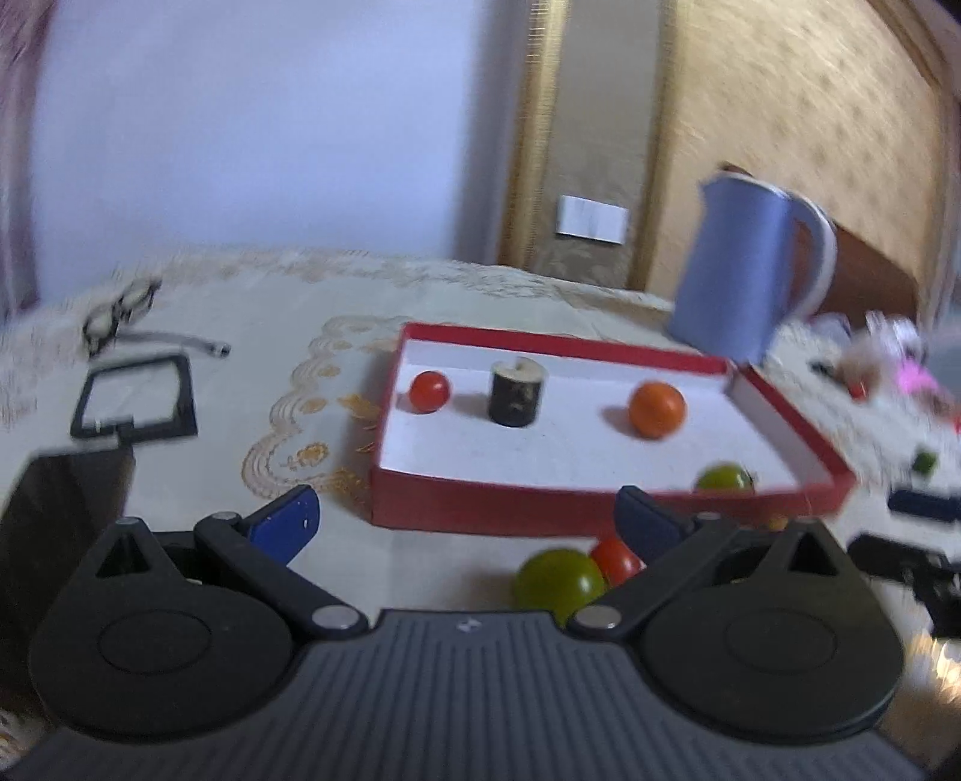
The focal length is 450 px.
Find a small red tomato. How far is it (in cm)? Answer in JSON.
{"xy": [428, 391], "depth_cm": 28.6}
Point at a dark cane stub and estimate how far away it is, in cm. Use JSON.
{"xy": [517, 392], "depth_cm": 27.6}
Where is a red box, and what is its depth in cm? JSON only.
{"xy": [601, 505], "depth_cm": 19.1}
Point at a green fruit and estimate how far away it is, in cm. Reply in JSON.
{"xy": [724, 479], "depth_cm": 21.3}
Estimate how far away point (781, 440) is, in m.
0.30
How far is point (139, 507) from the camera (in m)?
0.17
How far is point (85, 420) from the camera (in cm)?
21.5
